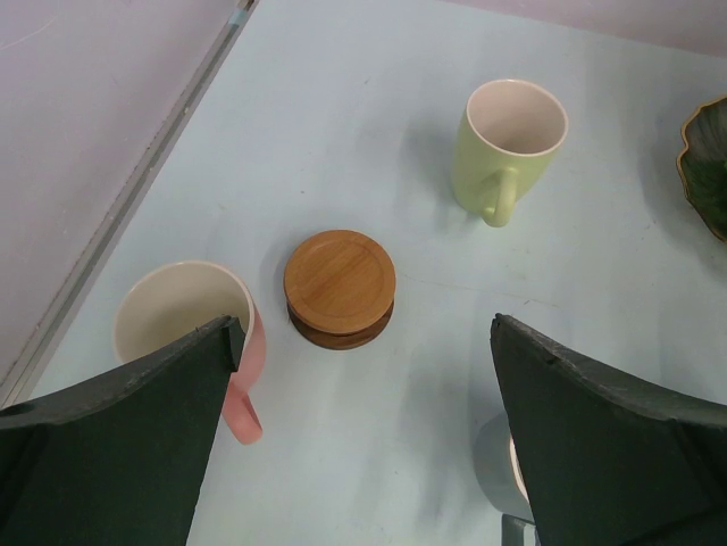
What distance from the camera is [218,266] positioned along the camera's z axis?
0.900 feet

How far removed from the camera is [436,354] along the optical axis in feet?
1.198

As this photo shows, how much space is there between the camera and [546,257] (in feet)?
1.342

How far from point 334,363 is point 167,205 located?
222 millimetres

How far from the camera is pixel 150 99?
0.486 metres

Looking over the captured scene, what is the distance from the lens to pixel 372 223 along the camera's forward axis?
1.369 ft

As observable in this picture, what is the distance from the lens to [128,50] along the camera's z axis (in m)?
0.437

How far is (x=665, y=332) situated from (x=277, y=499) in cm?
34.7

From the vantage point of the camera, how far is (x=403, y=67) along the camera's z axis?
0.510 metres

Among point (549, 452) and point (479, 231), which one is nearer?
point (549, 452)

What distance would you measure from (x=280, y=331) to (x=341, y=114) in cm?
24.8

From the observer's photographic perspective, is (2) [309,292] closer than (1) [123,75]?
Yes

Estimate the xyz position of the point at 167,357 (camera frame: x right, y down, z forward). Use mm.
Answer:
(-49, 20, 107)

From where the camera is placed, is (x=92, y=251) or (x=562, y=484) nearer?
(x=562, y=484)

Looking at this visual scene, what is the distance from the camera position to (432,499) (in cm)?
31.8

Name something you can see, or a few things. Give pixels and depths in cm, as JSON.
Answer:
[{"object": "pink mug", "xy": [182, 319], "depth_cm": 31.2}]

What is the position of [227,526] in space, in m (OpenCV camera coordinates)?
(-0.098, 0.174, 0.307)

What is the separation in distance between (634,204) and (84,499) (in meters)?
0.494
